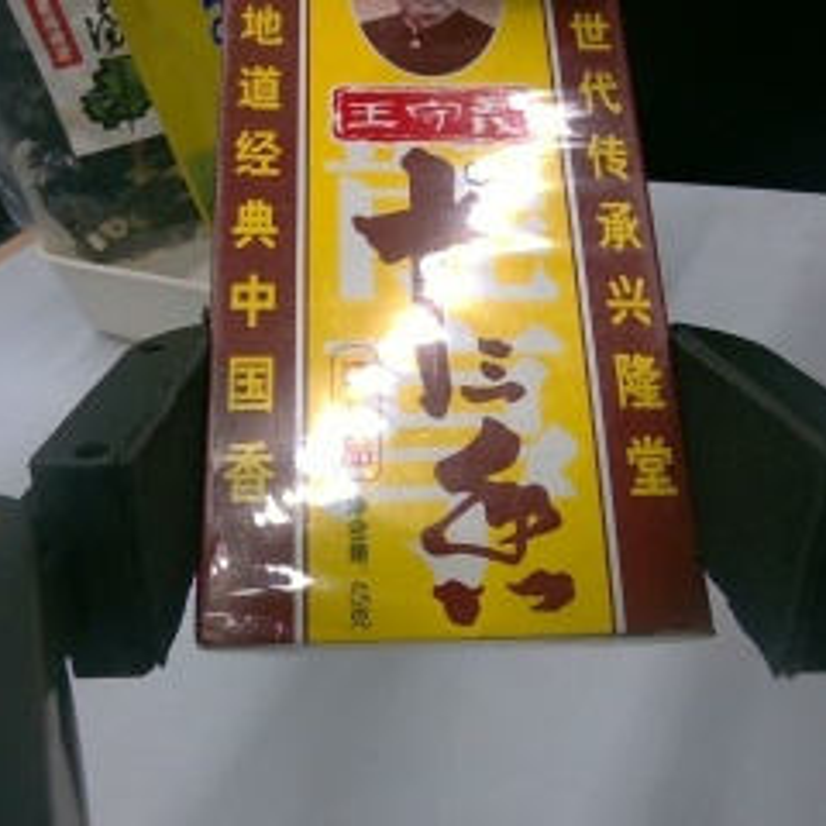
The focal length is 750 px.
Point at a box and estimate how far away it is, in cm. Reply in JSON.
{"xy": [449, 490], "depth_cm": 8.1}
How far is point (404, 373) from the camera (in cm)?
8.5
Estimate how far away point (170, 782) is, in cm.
19.4
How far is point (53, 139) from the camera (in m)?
0.329
